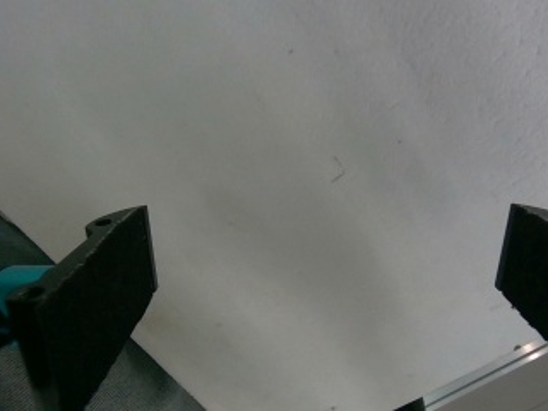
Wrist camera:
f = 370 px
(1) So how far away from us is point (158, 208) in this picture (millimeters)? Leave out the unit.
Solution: 127
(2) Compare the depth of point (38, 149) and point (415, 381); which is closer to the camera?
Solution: point (38, 149)
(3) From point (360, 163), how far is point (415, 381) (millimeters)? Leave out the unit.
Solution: 96
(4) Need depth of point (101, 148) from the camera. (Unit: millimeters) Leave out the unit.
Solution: 121
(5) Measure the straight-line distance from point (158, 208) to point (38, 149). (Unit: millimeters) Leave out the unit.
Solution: 41
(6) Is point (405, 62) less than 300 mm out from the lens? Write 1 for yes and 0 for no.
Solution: 1
